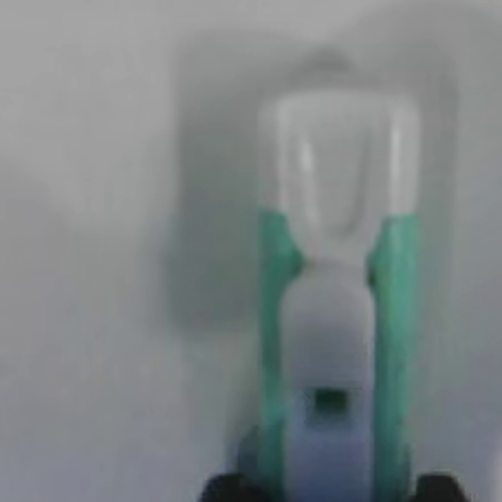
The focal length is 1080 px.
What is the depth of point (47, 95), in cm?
10.5
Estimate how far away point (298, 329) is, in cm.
10.1
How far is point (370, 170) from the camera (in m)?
0.098
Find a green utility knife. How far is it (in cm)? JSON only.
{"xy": [340, 148], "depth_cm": 9.7}
